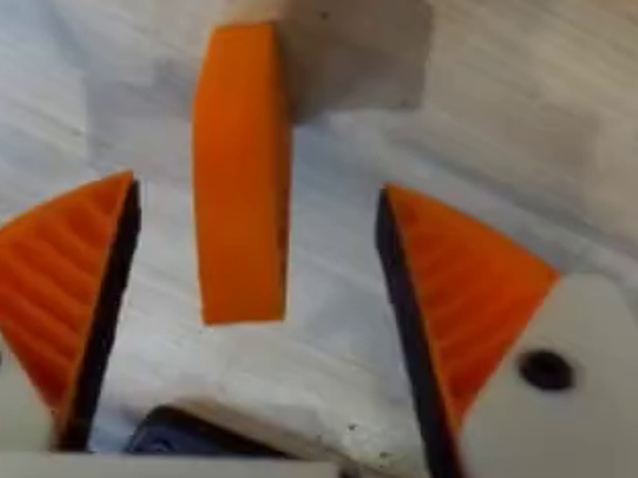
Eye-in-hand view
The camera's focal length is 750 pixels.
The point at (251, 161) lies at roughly 17.4 centimetres from the camera.
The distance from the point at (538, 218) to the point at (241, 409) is 14.5 centimetres.
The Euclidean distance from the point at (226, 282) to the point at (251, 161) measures 2.9 centimetres.
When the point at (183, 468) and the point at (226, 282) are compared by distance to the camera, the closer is the point at (183, 468).
